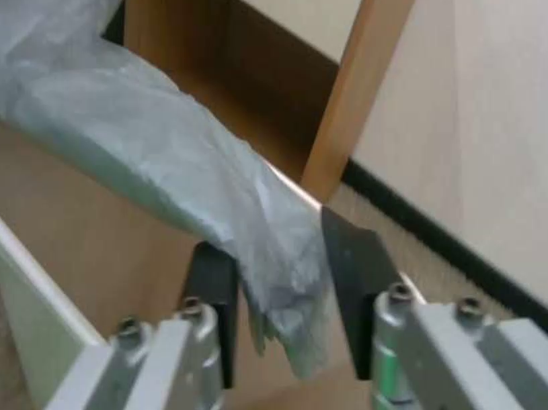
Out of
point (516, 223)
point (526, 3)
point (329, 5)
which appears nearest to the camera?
point (329, 5)

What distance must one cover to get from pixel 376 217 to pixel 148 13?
1.890ft

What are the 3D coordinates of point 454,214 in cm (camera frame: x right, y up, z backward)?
(38.6, -1.5, -71.9)

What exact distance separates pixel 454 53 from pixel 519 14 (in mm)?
100

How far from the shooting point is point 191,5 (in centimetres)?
67.7

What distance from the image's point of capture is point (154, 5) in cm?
59.0

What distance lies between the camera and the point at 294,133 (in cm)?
72.1

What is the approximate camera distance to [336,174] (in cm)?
69.4

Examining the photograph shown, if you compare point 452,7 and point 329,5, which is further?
point 452,7

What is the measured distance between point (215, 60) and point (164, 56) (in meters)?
0.175

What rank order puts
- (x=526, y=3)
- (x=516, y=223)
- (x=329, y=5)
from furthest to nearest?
(x=516, y=223), (x=526, y=3), (x=329, y=5)

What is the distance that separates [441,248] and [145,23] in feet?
2.323

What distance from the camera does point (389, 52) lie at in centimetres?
61.5

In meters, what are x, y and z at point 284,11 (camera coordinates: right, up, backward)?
(0.013, 0.189, -0.426)

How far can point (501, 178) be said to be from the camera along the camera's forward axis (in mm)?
657

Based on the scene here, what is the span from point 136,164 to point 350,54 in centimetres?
34.4

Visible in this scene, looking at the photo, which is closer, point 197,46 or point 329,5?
point 329,5

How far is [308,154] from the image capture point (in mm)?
684

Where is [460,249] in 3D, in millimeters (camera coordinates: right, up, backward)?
(403, -73, -726)

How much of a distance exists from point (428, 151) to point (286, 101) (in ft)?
1.074

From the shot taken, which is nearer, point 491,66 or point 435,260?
point 491,66

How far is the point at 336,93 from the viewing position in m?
0.431

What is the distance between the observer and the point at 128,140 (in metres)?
0.126
